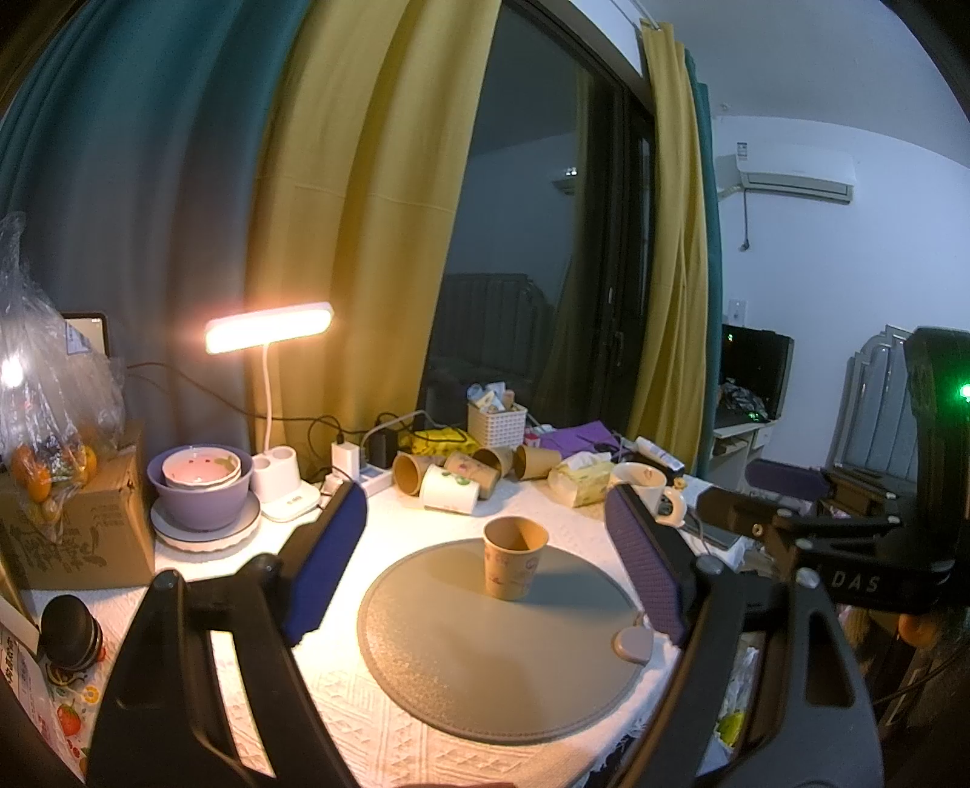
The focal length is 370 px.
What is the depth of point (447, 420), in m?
0.894
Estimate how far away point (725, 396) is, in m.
1.600
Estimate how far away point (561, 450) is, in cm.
79.4
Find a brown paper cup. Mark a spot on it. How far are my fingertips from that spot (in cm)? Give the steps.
Where the fingertips would meet: pixel (482, 490), depth: about 13.1 cm
Brown paper cup: pixel (459, 464), depth: about 62.0 cm
Ahead = object depth - fingertip depth = 62.0 - 13.1 = 48.9 cm
Right of the fingertips: about -4.0 cm
Down from the fingertips: about 8.5 cm
Total distance = sqrt(ahead^2 + right^2 + down^2) = sqrt(48.9^2 + (-4.0)^2 + 8.5^2) = 49.8 cm
